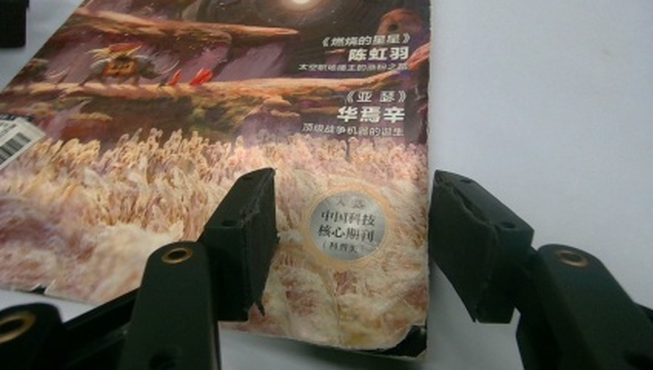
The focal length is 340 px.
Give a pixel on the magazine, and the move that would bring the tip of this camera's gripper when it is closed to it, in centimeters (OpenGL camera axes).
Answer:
(231,116), offset (-4.2, 3.1, -0.6)

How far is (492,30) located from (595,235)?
0.337 feet

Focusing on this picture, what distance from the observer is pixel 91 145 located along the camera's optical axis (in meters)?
0.12

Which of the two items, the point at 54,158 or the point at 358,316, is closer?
the point at 358,316

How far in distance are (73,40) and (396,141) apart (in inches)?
6.62

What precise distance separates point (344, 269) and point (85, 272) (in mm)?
74

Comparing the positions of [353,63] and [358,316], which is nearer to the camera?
[358,316]

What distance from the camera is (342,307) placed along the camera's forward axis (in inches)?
3.32

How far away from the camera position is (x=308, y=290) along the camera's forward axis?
8.7 cm

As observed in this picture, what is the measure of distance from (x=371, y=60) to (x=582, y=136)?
0.274 feet

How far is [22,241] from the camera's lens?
11.4 cm

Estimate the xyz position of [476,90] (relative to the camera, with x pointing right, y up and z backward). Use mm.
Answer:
(62, 39, -138)

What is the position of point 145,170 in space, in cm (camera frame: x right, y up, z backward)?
(-5.8, 0.5, -10.7)

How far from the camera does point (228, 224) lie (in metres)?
0.07

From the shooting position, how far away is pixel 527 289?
2.47 inches

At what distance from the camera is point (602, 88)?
0.442 ft

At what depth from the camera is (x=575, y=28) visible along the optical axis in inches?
6.06
